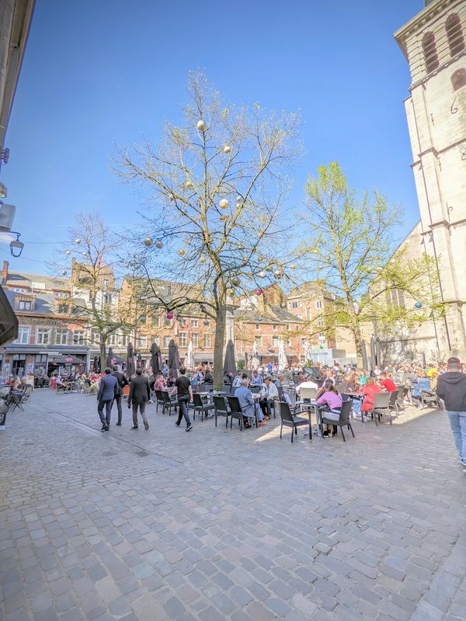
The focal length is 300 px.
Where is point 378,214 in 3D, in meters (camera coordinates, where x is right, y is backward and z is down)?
(8.76, -17.95, -5.77)

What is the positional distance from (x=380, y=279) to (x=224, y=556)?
18107mm

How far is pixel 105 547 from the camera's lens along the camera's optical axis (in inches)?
123

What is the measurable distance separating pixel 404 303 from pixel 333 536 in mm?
27576

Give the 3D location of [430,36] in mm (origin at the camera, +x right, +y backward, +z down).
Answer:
(19194, -28969, -26661)

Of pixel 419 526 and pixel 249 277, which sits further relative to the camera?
pixel 249 277

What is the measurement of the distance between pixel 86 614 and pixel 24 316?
38.2m

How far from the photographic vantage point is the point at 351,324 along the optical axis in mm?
17484

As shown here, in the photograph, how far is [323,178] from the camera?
19.1m

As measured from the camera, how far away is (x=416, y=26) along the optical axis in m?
29.8

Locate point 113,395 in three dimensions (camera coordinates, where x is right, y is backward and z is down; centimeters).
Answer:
(-367, -913, 260)

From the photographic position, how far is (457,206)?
24.7m

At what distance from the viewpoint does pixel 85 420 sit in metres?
10.9

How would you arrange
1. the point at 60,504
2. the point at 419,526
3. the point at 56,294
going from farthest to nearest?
1. the point at 56,294
2. the point at 60,504
3. the point at 419,526

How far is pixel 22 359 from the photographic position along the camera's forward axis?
108 ft

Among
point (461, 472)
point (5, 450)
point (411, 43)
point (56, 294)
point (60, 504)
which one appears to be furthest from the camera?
point (56, 294)

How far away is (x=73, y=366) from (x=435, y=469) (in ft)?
125

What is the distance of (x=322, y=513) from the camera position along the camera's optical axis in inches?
147

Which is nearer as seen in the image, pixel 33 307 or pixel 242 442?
pixel 242 442

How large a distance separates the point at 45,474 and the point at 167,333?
36.8 meters

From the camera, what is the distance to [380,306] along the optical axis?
55.4 feet

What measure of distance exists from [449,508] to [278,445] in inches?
142

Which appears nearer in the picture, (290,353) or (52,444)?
(52,444)
